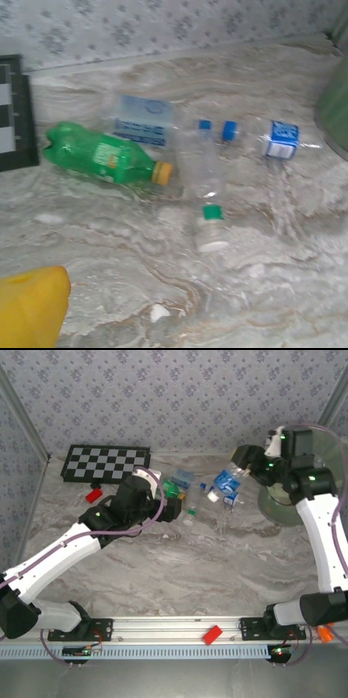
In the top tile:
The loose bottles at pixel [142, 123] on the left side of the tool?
Yes
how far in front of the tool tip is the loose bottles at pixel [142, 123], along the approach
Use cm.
Approximately 31.6 cm
